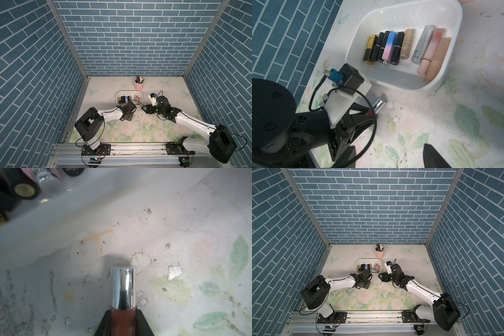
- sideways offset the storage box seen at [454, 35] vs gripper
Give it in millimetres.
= 98 right
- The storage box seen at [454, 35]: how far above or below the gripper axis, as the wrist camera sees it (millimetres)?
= 77 up
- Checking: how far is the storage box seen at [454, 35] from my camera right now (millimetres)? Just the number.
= 162
